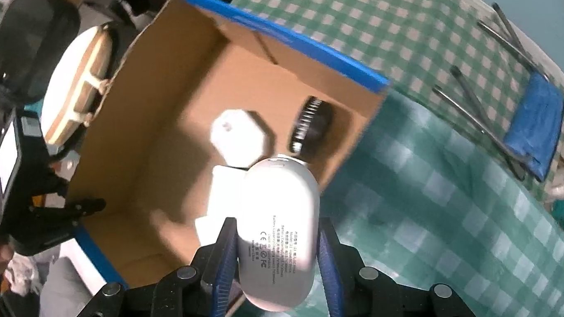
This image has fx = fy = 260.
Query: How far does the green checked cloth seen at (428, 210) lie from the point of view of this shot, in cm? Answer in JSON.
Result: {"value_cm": 24.3}
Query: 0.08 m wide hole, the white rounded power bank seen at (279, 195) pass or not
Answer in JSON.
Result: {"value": true}
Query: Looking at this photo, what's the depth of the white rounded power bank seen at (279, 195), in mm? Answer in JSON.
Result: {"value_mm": 100}
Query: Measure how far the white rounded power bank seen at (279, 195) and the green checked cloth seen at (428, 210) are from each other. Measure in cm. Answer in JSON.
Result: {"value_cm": 22.3}
